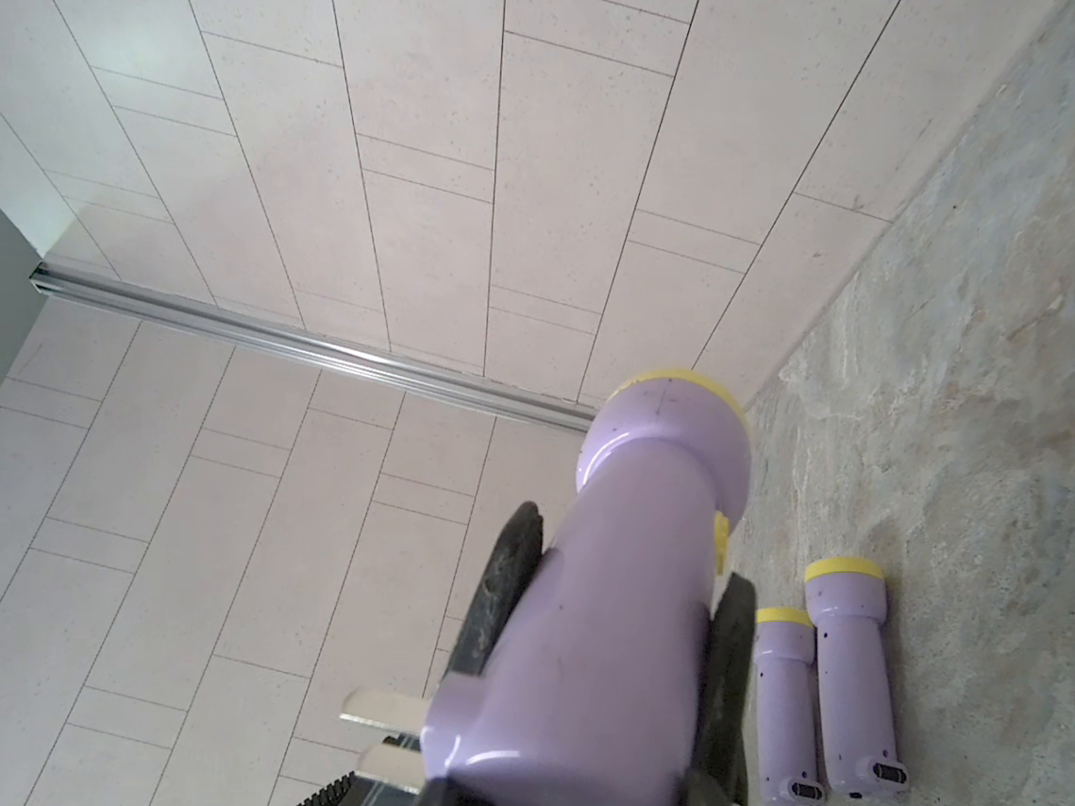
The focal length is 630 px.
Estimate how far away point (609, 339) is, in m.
0.757
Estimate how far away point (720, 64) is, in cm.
45.7
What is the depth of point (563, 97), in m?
0.508
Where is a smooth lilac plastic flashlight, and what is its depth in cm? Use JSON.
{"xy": [844, 583], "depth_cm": 38.4}
